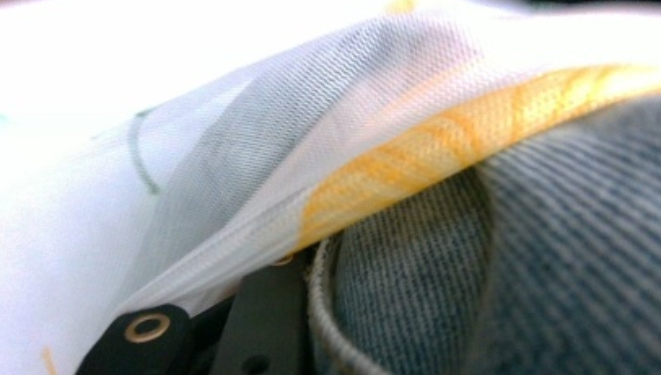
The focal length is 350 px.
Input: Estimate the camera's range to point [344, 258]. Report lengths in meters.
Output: 0.079 meters
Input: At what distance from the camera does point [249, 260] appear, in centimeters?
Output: 8.5 centimeters
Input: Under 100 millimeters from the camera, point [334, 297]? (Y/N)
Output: Y
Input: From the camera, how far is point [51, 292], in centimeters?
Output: 20.4 centimeters
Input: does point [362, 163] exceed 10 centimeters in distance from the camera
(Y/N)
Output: N
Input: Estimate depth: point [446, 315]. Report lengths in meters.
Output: 0.063 meters
